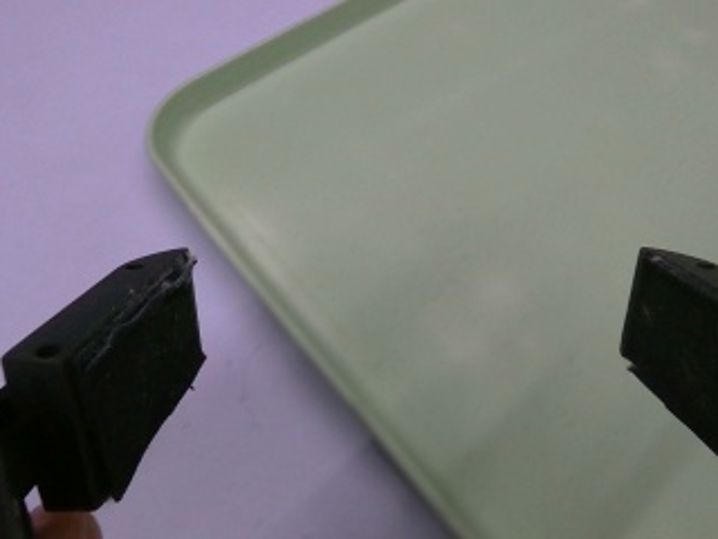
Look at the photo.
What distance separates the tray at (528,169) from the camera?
approx. 185 millimetres
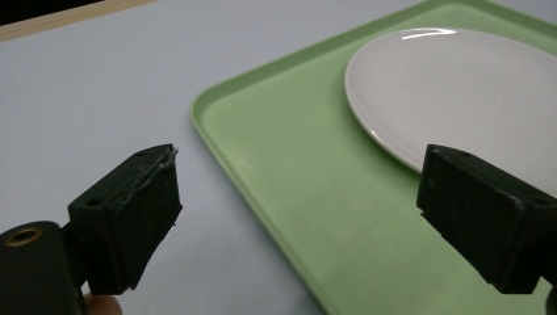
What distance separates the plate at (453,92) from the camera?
approx. 255 millimetres
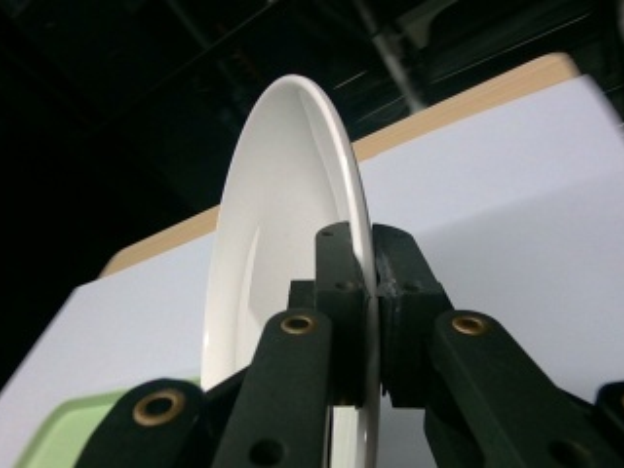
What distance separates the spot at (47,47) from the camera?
approx. 1222 millimetres
